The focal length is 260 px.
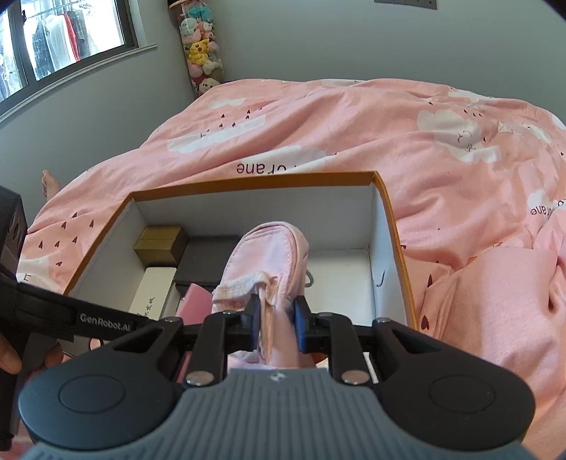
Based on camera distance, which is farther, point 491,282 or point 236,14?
point 236,14

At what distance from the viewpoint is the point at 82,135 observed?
3.566 ft

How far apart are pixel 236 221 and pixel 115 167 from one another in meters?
0.358

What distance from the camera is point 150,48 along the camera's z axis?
1.326m

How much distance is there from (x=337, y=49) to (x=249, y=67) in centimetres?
69.7

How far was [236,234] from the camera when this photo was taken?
12.89 inches

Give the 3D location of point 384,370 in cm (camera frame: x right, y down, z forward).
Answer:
(3.1, 3.9, 6.6)

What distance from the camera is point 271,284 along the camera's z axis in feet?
0.457

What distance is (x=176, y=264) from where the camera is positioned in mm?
309

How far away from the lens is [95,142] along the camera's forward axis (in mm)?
1179

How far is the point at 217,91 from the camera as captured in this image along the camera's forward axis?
0.852 m

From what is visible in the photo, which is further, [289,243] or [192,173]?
[192,173]

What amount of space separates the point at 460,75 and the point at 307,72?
1126mm

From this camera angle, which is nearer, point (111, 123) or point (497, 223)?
point (497, 223)

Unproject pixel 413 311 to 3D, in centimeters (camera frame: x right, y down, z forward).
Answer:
(8.4, 4.5, 14.5)

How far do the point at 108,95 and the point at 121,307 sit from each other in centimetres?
153.6

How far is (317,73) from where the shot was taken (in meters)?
1.646

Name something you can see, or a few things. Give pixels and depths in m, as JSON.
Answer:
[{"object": "small pink backpack pouch", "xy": [269, 258], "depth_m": 0.154}, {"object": "plush-toy column", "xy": [200, 53], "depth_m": 1.563}]
